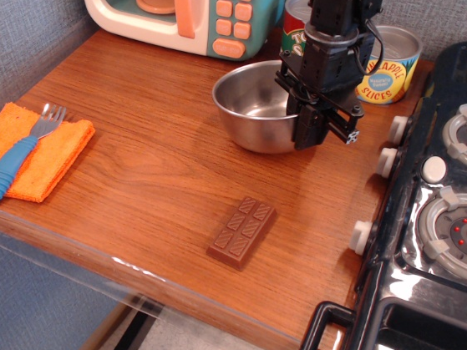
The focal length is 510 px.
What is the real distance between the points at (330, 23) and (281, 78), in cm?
8.8
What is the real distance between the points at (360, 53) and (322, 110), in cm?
5.2
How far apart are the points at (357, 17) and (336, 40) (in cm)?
2.2
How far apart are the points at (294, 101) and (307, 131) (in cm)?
2.8
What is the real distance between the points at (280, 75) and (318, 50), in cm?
6.9
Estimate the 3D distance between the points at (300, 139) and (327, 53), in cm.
8.4
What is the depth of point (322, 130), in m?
0.441
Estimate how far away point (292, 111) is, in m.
0.433
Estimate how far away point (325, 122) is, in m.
0.413
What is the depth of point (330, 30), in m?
0.372
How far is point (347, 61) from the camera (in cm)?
39.4
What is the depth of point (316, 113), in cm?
40.7
